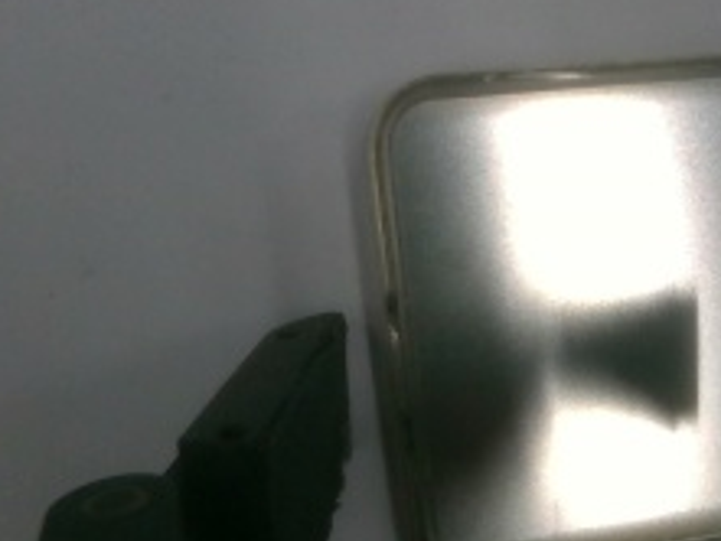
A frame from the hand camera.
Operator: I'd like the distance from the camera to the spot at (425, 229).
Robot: 0.110 metres
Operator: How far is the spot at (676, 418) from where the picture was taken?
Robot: 0.114 metres
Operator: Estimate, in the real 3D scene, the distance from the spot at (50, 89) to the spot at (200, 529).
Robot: 0.070 metres
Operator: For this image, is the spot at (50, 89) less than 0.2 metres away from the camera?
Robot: Yes
